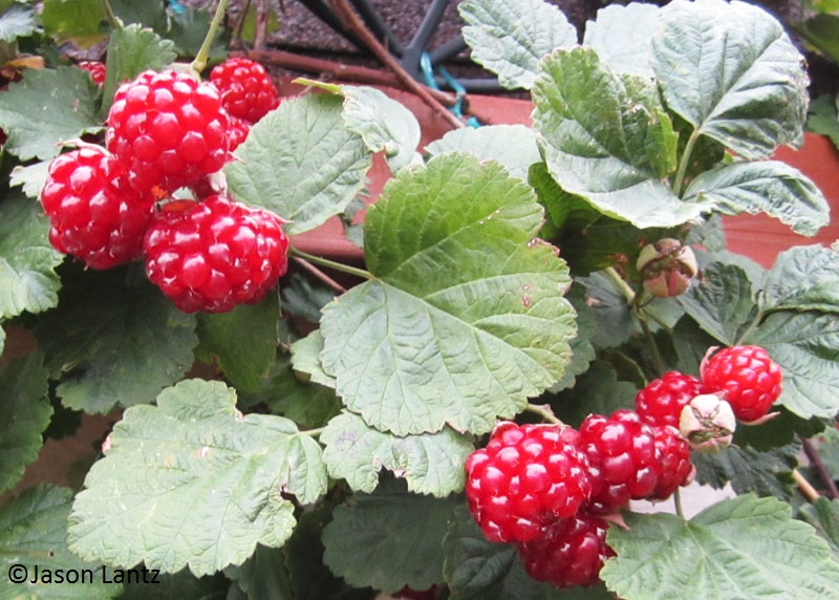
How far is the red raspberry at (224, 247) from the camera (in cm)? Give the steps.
Opposite edges: (143, 254), (288, 254)
True size ≈ 2.1 cm
Apparent size = 288 − 143 = 145 px
Focal length ≈ 1320 px
Depth = focal length × true size ÷ apparent size = 1320 × 2.1 ÷ 145 = 19.1 cm
